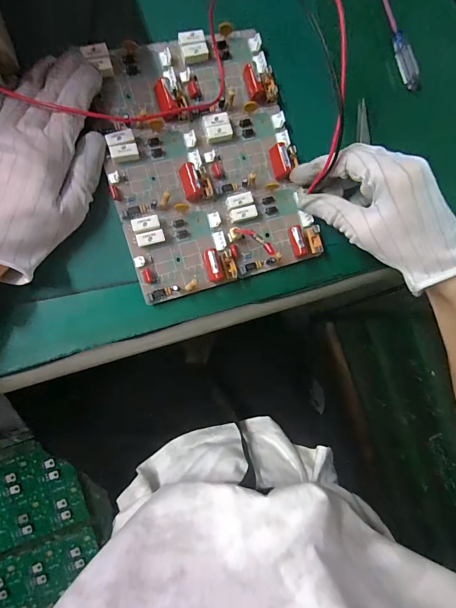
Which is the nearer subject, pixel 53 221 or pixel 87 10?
pixel 53 221

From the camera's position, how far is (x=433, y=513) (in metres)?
0.773

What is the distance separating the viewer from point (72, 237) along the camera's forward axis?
27.1 centimetres

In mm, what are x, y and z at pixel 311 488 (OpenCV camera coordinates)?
(79, 175, 311)

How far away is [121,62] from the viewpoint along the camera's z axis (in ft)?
0.907

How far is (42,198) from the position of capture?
235mm

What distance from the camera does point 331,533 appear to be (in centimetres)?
27.9

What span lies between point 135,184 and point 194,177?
0.169ft

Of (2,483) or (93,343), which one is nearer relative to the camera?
(93,343)

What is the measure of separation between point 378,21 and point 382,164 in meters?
0.225

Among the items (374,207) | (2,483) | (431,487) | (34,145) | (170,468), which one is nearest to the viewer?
(34,145)

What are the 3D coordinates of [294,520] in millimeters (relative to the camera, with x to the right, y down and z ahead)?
(60, 196, 298)

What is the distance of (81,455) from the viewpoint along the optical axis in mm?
697

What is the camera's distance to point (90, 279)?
27.8 cm

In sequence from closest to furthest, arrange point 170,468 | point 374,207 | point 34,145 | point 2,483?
point 34,145 < point 374,207 < point 170,468 < point 2,483

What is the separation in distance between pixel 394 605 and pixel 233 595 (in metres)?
0.118

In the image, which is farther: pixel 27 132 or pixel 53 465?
pixel 53 465

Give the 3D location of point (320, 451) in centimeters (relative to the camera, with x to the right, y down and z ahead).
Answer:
(11.8, 18.8, 41.7)

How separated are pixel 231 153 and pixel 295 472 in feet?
1.207

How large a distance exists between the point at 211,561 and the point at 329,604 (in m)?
0.112

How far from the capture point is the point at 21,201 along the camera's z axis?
230 millimetres

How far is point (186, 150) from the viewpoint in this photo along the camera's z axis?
286 mm

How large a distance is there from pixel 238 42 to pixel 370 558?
0.468 m
